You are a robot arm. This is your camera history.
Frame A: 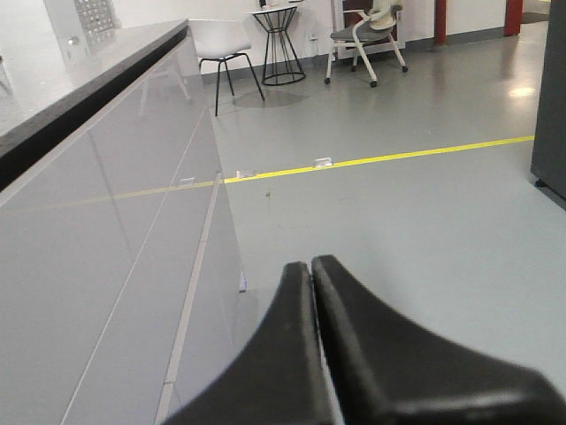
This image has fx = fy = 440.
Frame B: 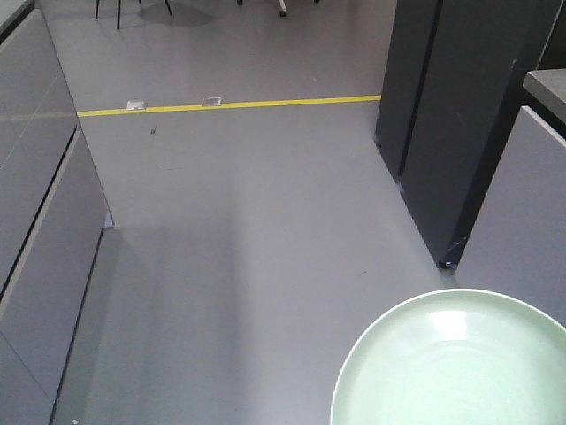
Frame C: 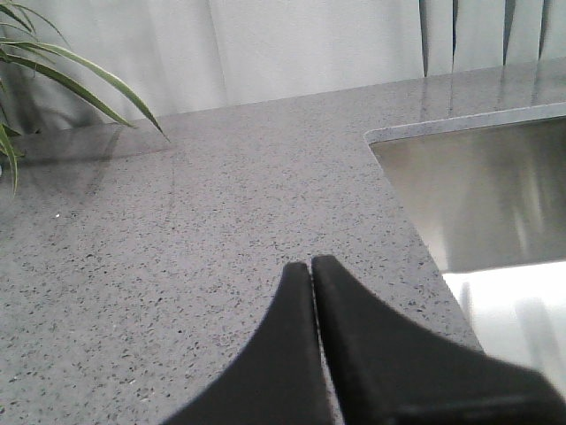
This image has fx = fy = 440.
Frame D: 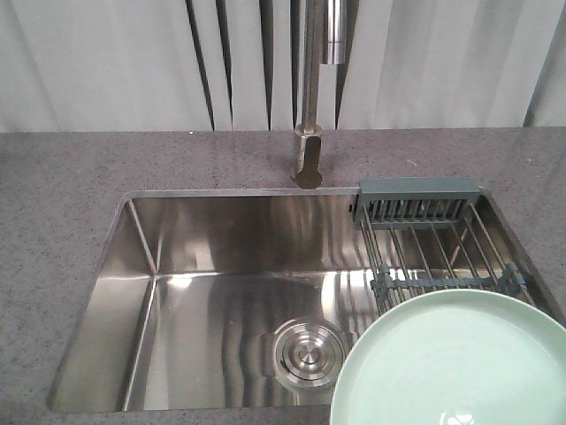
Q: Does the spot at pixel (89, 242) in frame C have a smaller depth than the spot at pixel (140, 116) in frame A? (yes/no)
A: Yes.
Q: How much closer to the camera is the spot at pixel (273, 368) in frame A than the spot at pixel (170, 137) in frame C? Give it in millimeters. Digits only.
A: 464
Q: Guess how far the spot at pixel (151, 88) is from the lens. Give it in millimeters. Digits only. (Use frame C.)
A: 605
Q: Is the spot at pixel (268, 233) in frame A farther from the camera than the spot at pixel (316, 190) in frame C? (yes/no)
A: Yes.
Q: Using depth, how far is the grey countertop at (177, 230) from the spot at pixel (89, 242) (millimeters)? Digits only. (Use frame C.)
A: 68
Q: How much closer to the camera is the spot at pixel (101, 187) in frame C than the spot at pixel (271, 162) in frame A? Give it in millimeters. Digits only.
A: 2109
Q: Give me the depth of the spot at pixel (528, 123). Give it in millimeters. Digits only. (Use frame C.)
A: 445
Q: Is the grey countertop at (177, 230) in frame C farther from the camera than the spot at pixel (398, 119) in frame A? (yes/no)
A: No.
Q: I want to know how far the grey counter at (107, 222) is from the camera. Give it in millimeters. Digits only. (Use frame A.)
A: 523
